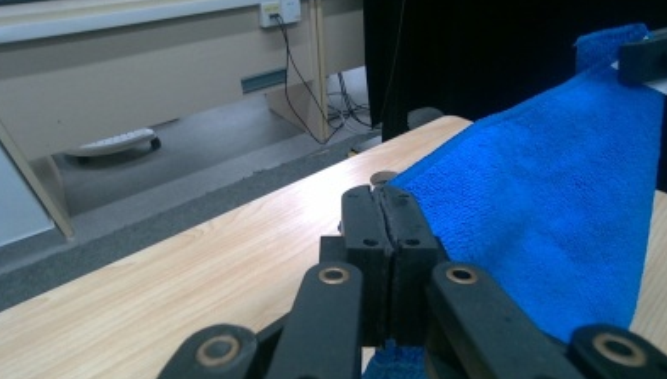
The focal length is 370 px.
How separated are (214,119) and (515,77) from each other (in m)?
1.547

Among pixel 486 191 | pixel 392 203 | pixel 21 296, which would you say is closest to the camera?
pixel 392 203

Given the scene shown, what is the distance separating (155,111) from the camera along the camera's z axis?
1.368 metres

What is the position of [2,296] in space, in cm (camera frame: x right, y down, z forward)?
(-102.4, 33.2, 113.7)

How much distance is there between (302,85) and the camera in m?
1.820

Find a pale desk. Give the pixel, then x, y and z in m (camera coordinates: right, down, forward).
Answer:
[146, 68], at (-0.648, -0.419, 1.285)

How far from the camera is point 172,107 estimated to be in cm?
139.9

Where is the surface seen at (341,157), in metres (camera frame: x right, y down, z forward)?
(0.040, -0.149, 1.715)

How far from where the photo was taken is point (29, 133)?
3.856 feet

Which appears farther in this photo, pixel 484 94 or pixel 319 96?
pixel 319 96

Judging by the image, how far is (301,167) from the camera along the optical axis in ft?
5.436

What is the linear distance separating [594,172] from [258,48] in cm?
149.3

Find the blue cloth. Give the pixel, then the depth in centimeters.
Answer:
(554, 213), 16.2 centimeters

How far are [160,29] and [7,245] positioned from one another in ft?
2.932

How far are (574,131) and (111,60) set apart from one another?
1.394 metres

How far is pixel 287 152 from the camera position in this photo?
1776 mm

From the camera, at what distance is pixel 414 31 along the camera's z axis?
1.466 m

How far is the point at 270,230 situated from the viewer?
45.7cm

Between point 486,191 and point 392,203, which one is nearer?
point 392,203
